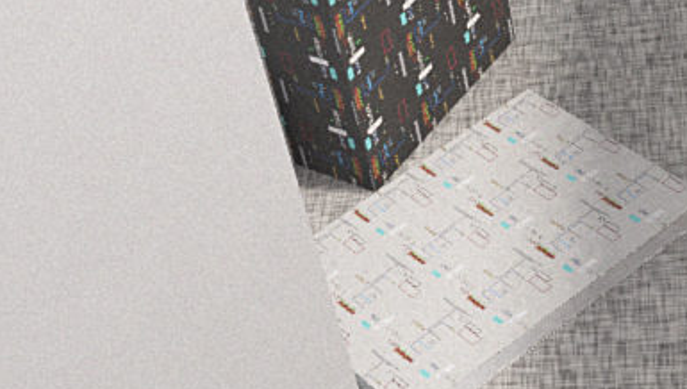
<question>farther from camera: the point at [111, 304] than the book at [491, 252]?</question>
<answer>No.</answer>
<question>Work out whether the point at [459, 34] or the point at [240, 184] is the more distant one.</question>
<answer>That's the point at [459, 34].</answer>
<question>Next: the point at [357, 316] or the point at [216, 86], which is closer to the camera?</question>
<answer>Should be the point at [216, 86].</answer>
